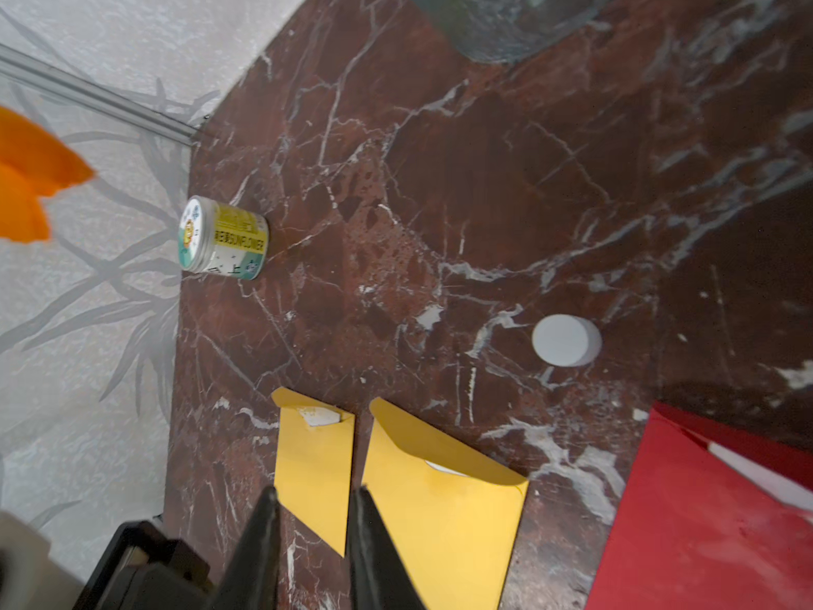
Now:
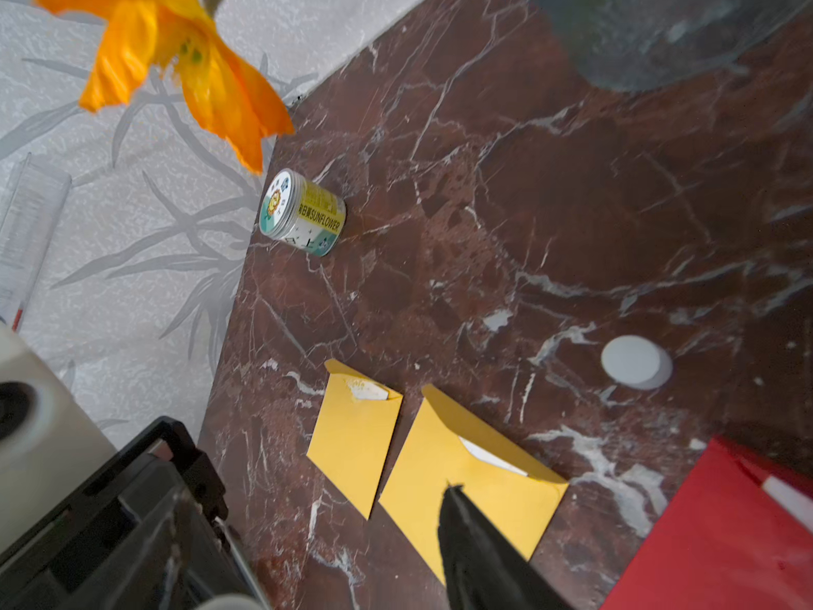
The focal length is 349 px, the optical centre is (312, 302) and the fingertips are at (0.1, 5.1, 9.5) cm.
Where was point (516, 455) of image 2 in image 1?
[473, 460]
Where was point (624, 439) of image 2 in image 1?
[571, 422]
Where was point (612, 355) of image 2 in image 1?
[543, 338]
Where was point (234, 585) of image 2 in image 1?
out of view
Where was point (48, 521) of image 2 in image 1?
out of view
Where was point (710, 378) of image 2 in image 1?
[638, 342]
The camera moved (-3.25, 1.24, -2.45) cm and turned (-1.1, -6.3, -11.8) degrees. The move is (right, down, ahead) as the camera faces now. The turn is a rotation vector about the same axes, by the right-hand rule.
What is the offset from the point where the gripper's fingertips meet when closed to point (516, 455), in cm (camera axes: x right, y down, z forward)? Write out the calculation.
In image 1: (473, 460)
Lens distortion: small
Corrected for the turn = (473, 460) rotated by (1.1, 6.3, 11.8) degrees = (482, 495)
Shift in y = 495 - 455 = 40 px
Pixels from centre = 495 - 302 = 193 px
Depth = (focal length * move down - pixels from centre * move ahead) / shift = (349 * 1.24 - 193 * (-2.45)) / 40 = (432.76 - (-472.85)) / 40 = 905.61 / 40 = 22.6 cm
Right of the camera ~ 13.3 cm
Down from the camera ~ 9.3 cm
Offset = (right, down, depth) - fingertips = (13.3, 9.3, 22.6) - (0.1, 5.1, 9.5) = (13.2, 4.2, 13.1) cm
Would closing now pinch that exact spot? no
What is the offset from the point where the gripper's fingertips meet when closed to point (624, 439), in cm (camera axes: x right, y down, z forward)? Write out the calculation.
In image 1: (571, 422)
Lens distortion: small
Corrected for the turn = (571, 422) rotated by (1.1, 6.3, 11.8) degrees = (600, 484)
Shift in y = 484 - 439 = 45 px
Pixels from centre = 484 - 302 = 182 px
Depth = (focal length * move down - pixels from centre * move ahead) / shift = (349 * 1.24 - 182 * (-2.45)) / 45 = (432.76 - (-445.9)) / 45 = 878.66 / 45 = 19.5 cm
Right of the camera ~ 17.5 cm
Down from the camera ~ 7.2 cm
Offset = (right, down, depth) - fingertips = (17.5, 7.2, 19.5) - (0.1, 5.1, 9.5) = (17.4, 2.1, 10.0) cm
Would closing now pinch that exact spot? no
